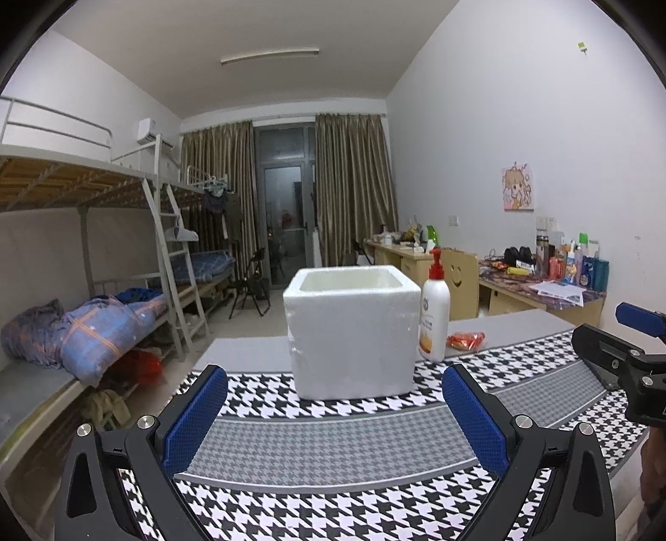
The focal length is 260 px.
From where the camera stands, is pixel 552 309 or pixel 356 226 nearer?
pixel 552 309

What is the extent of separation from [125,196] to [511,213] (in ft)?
10.09

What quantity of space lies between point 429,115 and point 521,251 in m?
1.94

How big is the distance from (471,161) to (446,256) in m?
1.09

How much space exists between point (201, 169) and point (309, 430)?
13.876ft

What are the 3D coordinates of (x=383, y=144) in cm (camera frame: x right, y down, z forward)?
(78.3, -199.2, 369.9)

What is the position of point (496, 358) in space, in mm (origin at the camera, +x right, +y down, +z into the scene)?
(308, 159, 395)

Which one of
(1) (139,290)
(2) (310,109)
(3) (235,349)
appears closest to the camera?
(3) (235,349)

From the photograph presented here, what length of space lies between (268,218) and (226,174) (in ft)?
3.21

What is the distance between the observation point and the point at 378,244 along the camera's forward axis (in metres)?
2.94

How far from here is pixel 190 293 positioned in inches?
80.78

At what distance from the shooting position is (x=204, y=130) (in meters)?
3.39

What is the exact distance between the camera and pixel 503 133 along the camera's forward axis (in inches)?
52.55

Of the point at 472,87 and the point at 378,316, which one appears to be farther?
the point at 472,87

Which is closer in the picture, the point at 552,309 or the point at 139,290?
the point at 552,309

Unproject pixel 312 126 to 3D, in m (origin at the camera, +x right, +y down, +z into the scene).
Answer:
(-0.319, -2.308, 3.702)

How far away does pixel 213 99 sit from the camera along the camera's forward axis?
3.01 metres

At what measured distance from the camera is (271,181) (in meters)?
3.83

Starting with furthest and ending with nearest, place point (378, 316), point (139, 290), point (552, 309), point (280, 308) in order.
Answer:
point (280, 308) > point (139, 290) > point (552, 309) > point (378, 316)

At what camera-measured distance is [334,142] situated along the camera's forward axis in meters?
3.63

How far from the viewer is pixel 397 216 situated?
3.81m

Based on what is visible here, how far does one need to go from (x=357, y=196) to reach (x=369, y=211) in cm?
28.1

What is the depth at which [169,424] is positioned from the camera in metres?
0.06
